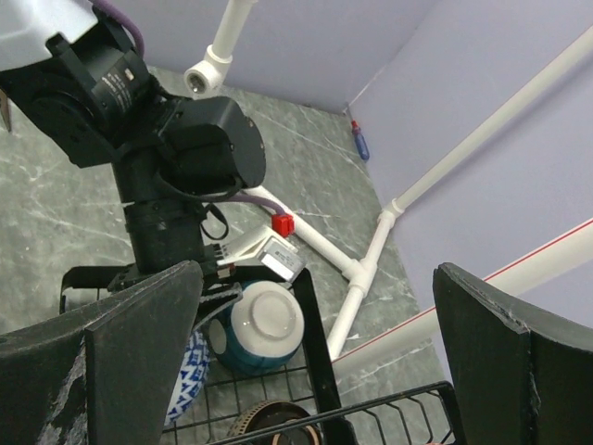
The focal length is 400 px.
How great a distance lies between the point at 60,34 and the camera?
0.243 metres

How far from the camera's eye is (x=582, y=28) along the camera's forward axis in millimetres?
527

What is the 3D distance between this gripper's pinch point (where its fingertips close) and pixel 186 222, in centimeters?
21.5

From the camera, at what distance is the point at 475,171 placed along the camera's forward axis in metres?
0.660

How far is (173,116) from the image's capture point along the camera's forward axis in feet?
0.978

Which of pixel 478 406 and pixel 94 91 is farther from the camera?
pixel 94 91

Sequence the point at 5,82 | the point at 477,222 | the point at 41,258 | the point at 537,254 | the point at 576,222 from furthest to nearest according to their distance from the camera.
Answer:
the point at 477,222 → the point at 576,222 → the point at 41,258 → the point at 537,254 → the point at 5,82

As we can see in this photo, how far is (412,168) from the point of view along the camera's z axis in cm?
77.3

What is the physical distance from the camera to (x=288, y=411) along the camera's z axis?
0.451 meters

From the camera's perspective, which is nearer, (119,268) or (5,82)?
(5,82)

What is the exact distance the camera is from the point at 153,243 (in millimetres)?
330

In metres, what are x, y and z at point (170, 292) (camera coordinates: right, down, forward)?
(-0.038, 0.021, 0.125)

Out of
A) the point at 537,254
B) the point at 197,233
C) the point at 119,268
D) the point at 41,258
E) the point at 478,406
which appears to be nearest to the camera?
the point at 478,406

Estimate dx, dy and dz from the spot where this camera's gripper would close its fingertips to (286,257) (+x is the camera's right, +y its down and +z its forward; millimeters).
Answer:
(-16, 12, 204)

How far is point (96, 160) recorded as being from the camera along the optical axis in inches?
11.87

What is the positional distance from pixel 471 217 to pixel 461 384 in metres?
0.605

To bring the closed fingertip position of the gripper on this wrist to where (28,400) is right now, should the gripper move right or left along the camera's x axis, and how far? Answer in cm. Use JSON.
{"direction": "left", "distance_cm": 5.2}

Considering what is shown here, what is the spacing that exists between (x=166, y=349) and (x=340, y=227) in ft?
2.051

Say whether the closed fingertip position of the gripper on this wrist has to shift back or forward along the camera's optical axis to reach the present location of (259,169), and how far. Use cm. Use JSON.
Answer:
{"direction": "forward", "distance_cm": 17.3}

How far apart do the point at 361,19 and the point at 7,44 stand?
2.130 ft

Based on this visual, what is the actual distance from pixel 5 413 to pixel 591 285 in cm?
62.6

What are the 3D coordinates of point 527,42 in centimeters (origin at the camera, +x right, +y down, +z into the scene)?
(36.1, -28.2, 59.3)

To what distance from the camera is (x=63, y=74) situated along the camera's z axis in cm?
25.1

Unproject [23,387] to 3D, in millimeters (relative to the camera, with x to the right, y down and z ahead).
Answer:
(-44, 27, 69)

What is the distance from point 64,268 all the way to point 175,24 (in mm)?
430

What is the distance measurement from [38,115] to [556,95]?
0.629m
